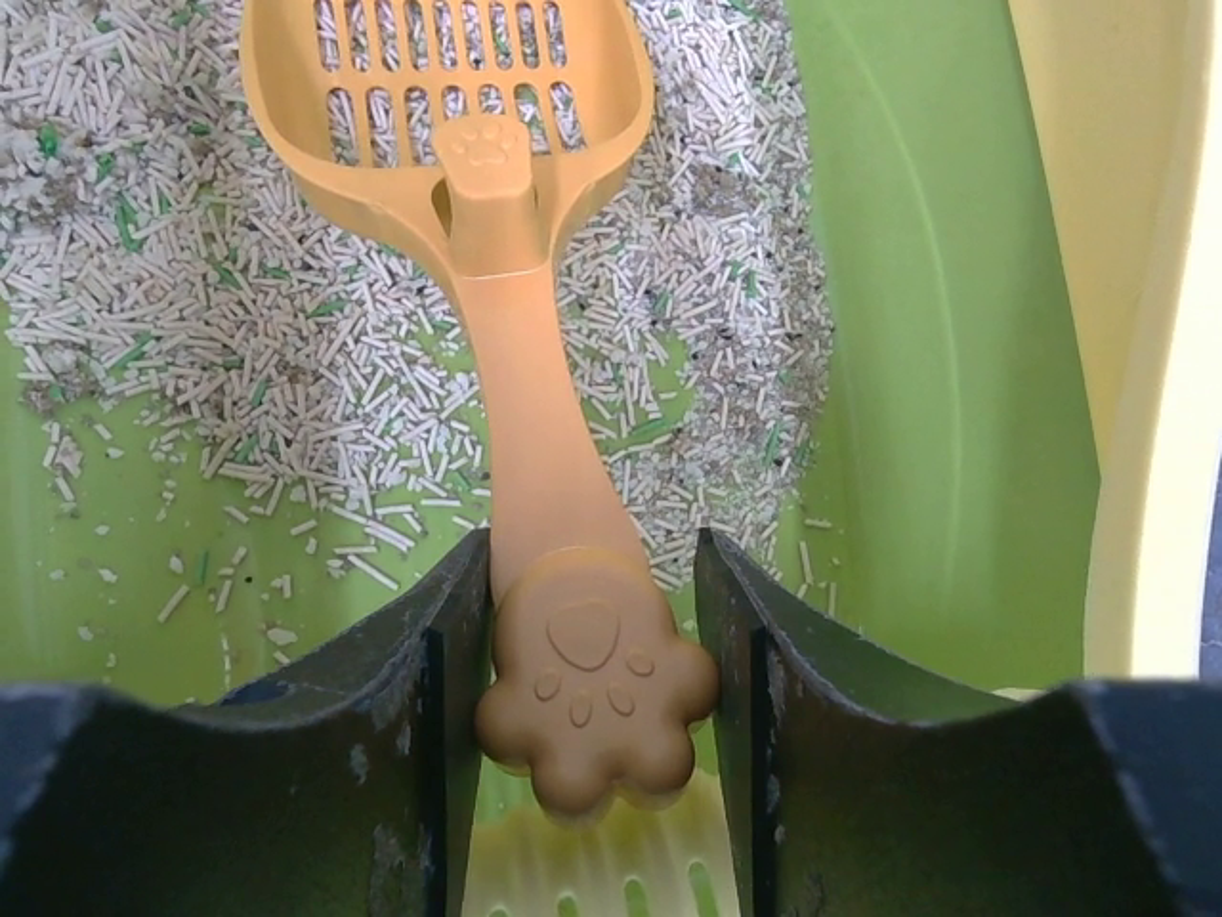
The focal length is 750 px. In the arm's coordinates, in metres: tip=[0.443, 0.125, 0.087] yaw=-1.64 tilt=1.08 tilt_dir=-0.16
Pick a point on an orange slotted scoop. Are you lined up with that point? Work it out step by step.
Orange slotted scoop: at (592, 705)
Spot straight below the gripper: (596, 550)
Gap right in the picture ≈ -0.006 m
Gap up in the picture ≈ -0.025 m
Picture right, in the arm's axes = (cos(yaw), sin(yaw)) = (cos(-1.64), sin(-1.64)) = (-0.069, -0.998)
Picture up, in the arm's axes = (-sin(yaw), cos(yaw)) = (0.998, -0.069)
Move = gap right * picture right + gap up * picture up = -0.006 * (-0.069, -0.998) + (-0.025) * (0.998, -0.069) = (-0.025, 0.008) m
New position = tip + move = (0.443, 0.125) + (-0.025, 0.008) = (0.418, 0.133) m
Distance to move = sqrt((-0.025)^2 + 0.008^2) = 0.026 m
Lined up (within 0.02 m)? 0.026 >= 0.02, so no
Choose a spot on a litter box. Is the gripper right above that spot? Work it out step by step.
Litter box: at (1020, 182)
Spot straight below the gripper: (596, 550)
Gap right in the picture ≈ 0.098 m
Gap up in the picture ≈ 0.085 m
Picture right, in the arm's axes = (cos(yaw), sin(yaw)) = (cos(-1.64), sin(-1.64)) = (-0.069, -0.998)
Picture up, in the arm's axes = (-sin(yaw), cos(yaw)) = (0.998, -0.069)
Move = gap right * picture right + gap up * picture up = 0.098 * (-0.069, -0.998) + 0.085 * (0.998, -0.069) = (0.078, -0.104) m
New position = tip + move = (0.443, 0.125) + (0.078, -0.104) = (0.521, 0.021) m
Distance to move = sqrt(0.078^2 + (-0.104)^2) = 0.130 m
Lined up (within 0.02 m)? 0.130 >= 0.02, so no
